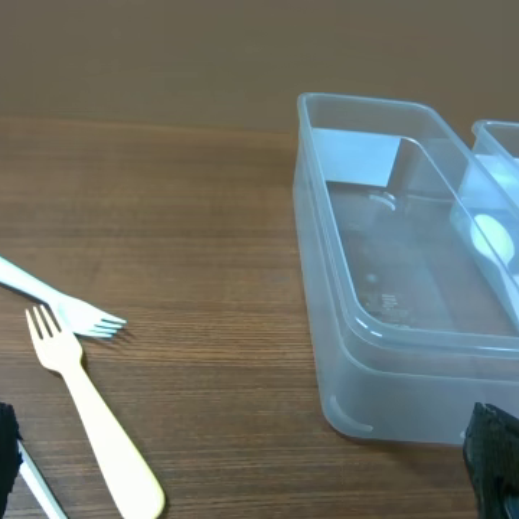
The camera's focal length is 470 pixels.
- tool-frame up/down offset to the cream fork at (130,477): 13.4 cm down.
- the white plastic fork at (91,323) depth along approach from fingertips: 19.7 cm.
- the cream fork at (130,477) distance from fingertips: 17.4 cm.
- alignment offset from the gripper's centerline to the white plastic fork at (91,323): 10.4 cm to the left / 10.7 cm down.
